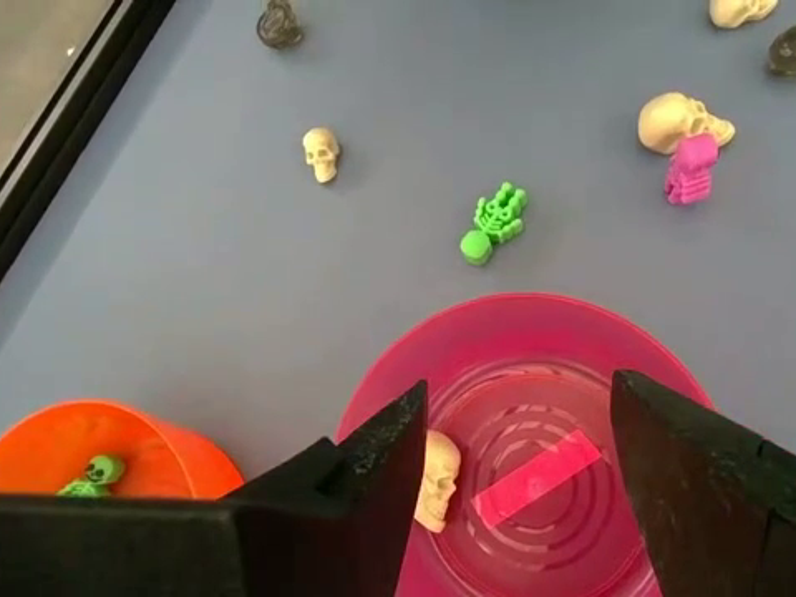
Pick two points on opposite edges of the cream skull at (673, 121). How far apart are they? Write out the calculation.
Actual span ~ 2.6 cm
Edge pixels: (639, 127), (713, 116)
Span in the image = sqrt((713 - 639)**2 + (127 - 116)**2) = 75 px
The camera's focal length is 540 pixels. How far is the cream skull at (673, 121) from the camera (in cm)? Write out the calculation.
Depth = focal length * actual span / span in the image = 540 * 2.6 / 75 = 18.7 cm
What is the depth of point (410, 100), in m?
0.249
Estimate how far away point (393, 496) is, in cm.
7.7
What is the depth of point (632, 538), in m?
0.181
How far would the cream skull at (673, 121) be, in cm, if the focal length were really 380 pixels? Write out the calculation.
Depth = focal length * actual span / span in the image = 380 * 2.6 / 75 = 13.2 cm
